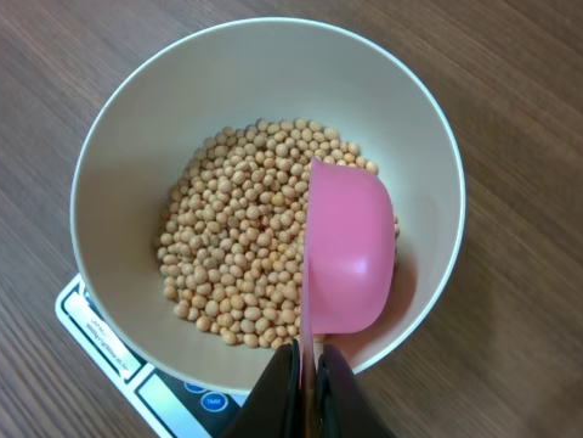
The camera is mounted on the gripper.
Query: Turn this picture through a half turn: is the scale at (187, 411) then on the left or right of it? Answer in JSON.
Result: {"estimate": "right"}
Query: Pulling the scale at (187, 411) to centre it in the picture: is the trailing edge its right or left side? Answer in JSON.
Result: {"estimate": "left"}
